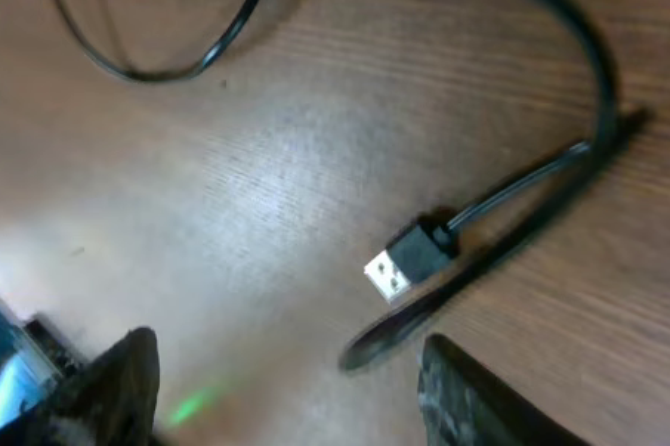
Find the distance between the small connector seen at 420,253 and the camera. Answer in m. 0.130 m
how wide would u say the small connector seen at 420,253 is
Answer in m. 0.014 m
